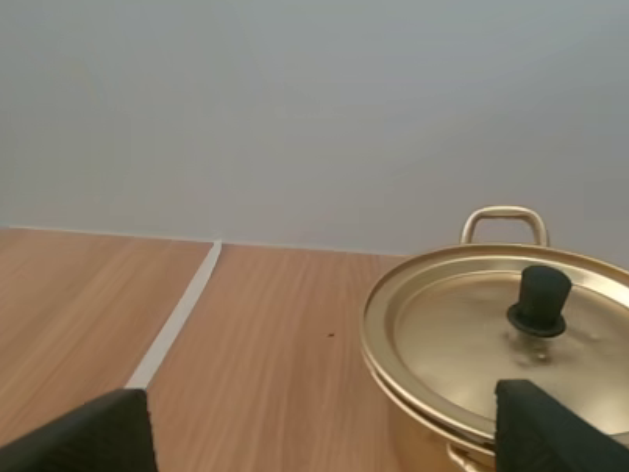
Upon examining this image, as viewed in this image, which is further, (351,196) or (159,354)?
(351,196)

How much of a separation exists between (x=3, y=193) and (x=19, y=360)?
0.669 ft

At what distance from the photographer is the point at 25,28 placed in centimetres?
47.0

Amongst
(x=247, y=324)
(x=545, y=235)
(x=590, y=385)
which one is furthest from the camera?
(x=247, y=324)

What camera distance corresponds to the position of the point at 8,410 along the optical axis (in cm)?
34.1

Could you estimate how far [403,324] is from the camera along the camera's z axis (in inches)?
11.55

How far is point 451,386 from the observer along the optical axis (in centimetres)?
24.7

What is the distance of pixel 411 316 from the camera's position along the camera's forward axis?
0.299 meters

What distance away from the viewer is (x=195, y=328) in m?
0.411

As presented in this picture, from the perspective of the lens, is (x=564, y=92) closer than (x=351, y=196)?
Yes

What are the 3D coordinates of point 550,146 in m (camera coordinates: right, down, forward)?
(0.176, -0.068, 0.440)

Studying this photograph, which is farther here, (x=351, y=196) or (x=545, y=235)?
(x=351, y=196)

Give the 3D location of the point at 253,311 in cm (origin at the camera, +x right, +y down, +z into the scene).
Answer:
(-4.1, 5.3, 42.9)

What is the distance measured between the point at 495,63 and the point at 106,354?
1.053 feet

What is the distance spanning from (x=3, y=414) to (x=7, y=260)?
0.191 meters

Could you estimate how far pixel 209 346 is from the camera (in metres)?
0.392

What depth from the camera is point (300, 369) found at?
0.370m

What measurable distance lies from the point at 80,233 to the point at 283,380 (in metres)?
0.266

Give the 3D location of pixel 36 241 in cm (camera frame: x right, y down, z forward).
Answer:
(-22.5, 0.6, 52.9)

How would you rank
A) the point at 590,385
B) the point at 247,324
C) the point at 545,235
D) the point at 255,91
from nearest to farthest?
the point at 590,385, the point at 545,235, the point at 247,324, the point at 255,91

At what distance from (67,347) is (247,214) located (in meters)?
0.173

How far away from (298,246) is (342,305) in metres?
0.092

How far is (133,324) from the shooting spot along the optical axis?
0.416m
